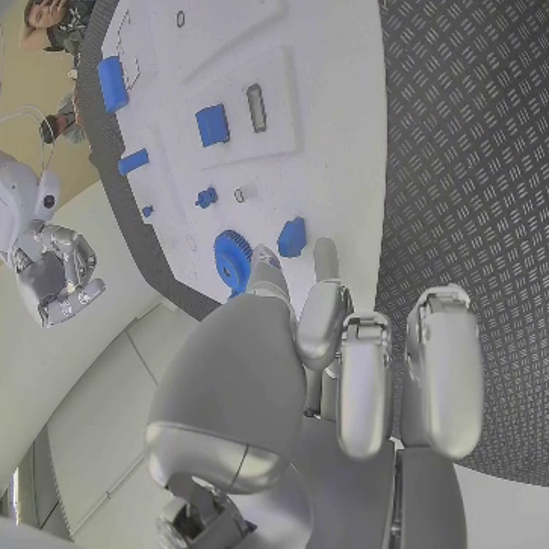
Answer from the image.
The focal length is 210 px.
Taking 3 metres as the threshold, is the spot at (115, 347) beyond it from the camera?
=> No
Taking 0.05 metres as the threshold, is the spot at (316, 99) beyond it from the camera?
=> Yes
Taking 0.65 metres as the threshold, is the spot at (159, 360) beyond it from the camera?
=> Yes
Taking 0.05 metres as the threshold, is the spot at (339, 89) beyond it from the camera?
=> Yes
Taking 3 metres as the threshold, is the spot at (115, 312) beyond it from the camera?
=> No
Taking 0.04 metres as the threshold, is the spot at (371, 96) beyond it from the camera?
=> Yes
